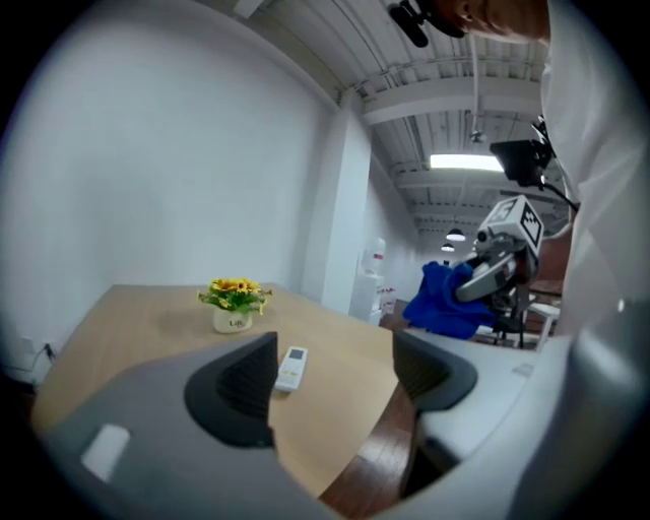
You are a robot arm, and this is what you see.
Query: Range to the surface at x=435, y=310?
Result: 0.5 feet.
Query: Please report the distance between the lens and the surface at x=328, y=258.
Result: 4.0 feet.
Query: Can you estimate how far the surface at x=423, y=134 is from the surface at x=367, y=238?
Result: 5.7 feet.
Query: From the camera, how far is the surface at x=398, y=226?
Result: 11.1 feet.
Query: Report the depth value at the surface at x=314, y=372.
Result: 1.0 feet.
